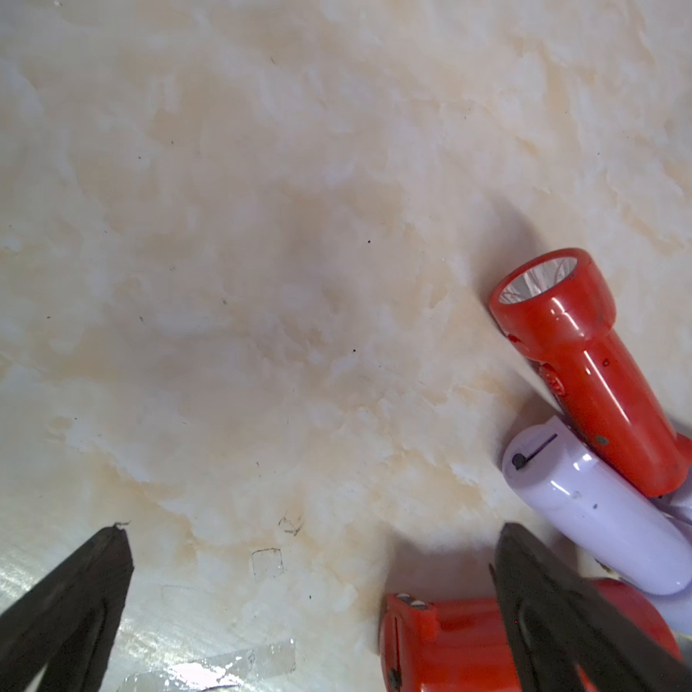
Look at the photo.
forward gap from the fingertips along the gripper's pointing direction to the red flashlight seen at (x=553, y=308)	9.0 cm
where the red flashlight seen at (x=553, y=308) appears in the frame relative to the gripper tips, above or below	above
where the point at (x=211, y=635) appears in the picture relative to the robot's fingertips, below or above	below
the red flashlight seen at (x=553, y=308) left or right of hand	right
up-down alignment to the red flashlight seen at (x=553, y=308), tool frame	2.2 cm up
